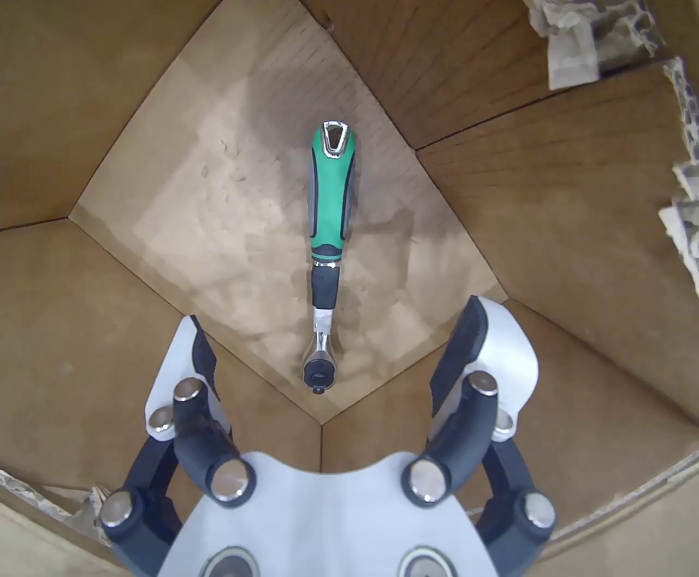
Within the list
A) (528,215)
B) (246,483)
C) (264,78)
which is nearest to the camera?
(246,483)

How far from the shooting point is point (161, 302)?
21.5 centimetres

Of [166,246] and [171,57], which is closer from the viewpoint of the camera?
[171,57]

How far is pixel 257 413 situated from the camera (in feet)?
0.734

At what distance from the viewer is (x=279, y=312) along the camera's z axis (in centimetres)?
22.7

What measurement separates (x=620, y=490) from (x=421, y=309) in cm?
15.4

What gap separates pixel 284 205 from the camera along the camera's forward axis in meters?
0.195

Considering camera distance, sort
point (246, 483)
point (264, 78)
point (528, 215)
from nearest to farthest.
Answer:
point (246, 483) < point (528, 215) < point (264, 78)

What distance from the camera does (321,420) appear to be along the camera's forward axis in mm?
273

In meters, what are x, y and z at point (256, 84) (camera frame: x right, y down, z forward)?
(-0.058, -0.129, 0.165)

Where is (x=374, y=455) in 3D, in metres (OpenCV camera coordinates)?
(0.023, 0.139, 0.212)

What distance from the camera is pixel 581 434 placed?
13.1 cm

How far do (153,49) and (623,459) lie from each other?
12.76 inches

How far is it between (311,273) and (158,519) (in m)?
0.168

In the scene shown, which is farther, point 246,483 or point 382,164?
point 382,164

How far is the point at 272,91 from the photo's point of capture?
16.7 centimetres

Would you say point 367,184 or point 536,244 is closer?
point 536,244

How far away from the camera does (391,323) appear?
23.4 centimetres

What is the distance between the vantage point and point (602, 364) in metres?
0.146

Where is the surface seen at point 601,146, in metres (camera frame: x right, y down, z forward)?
(0.067, -0.036, 0.065)

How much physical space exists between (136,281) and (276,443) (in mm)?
175

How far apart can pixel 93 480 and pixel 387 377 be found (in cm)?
21.3

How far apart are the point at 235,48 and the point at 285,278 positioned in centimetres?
15.8
